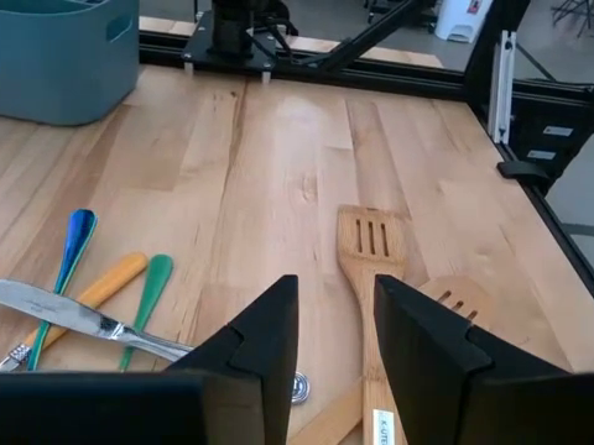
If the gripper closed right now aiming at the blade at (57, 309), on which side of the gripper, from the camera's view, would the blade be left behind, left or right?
left
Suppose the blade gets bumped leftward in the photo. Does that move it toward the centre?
no
